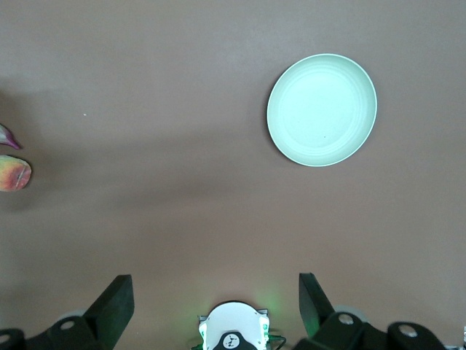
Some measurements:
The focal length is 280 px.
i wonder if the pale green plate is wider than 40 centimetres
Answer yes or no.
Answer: no
